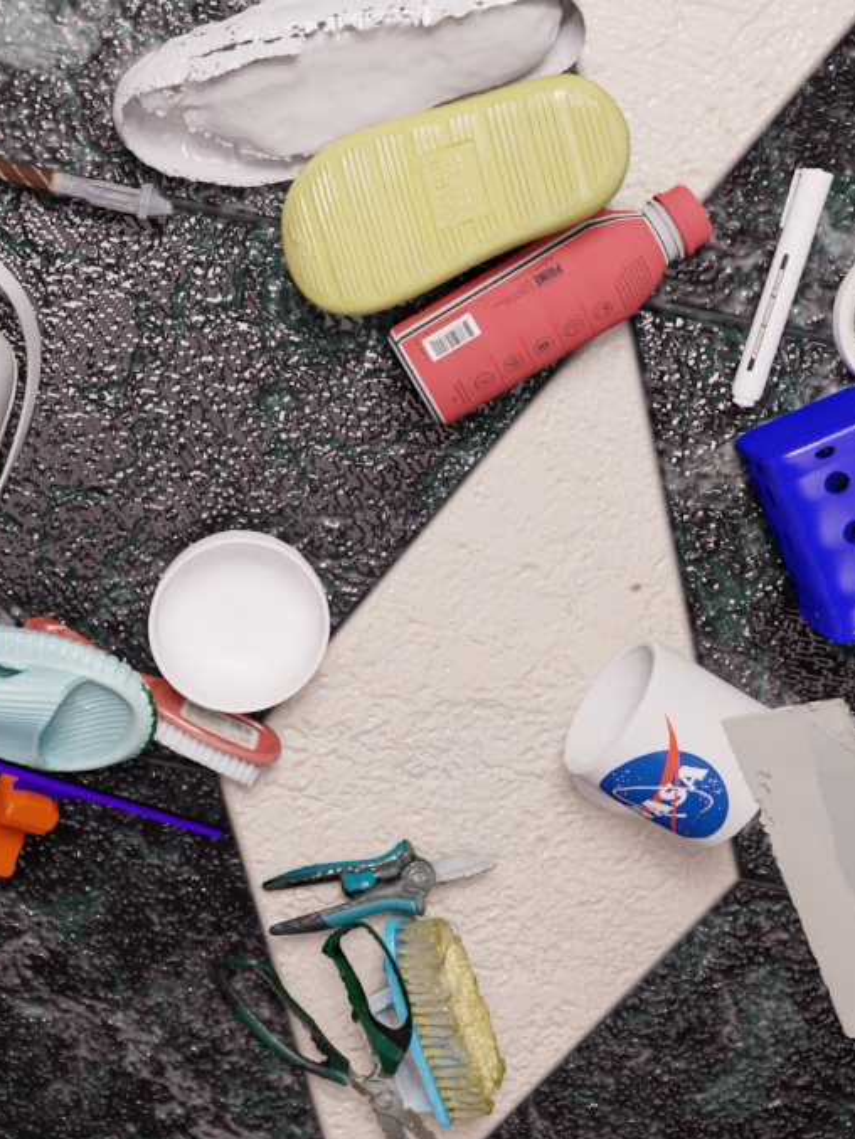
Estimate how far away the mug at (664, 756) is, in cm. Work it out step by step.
Edge pixels: (572, 718), (757, 811)
Real size ≈ 12.2 cm
Size in pixels = √((757 − 572)² + (811 − 718)²) = 207 px
Focal length ≈ 1540 px
Distance = focal length × real size ÷ size in pixels = 1540 × 12.2 ÷ 207 = 90.8 cm
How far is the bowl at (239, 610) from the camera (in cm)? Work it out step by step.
Edge pixels: (147, 622), (330, 622)
Real size ≈ 10.7 cm
Size in pixels = 330 − 147 = 183 px
Distance = focal length × real size ÷ size in pixels = 1540 × 10.7 ÷ 183 = 90.0 cm
